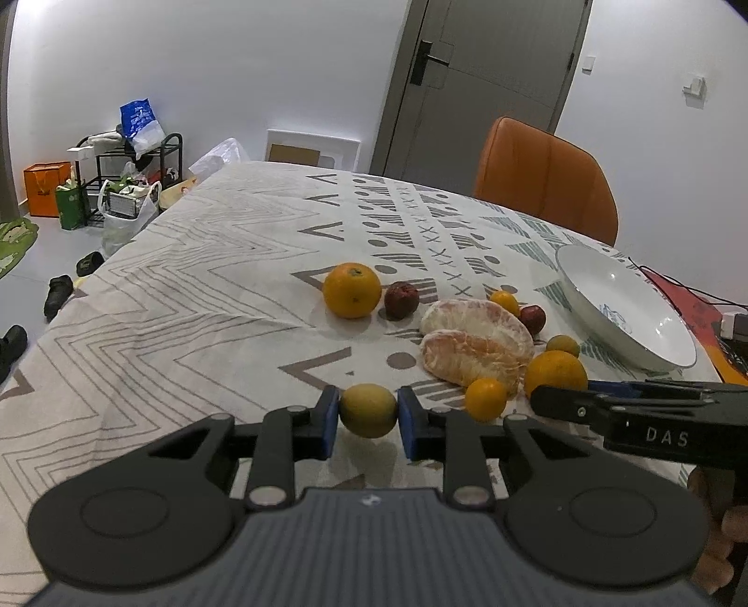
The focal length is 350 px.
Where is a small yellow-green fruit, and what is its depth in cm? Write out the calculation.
Location: (367, 405)
Opposite edges: (368, 384), (368, 438)
Size in pixels = 438 - 384 = 54 px
Actual size ≈ 2.2 cm
Distance = focal length · actual size / size in pixels = 350 · 2.2 / 54 = 14.3 cm
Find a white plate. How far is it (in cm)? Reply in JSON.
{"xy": [608, 298], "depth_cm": 35.5}
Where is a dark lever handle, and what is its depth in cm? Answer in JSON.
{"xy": [424, 47], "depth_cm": 125.1}
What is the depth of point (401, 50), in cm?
126.0
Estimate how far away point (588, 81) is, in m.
1.154
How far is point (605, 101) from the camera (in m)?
1.069
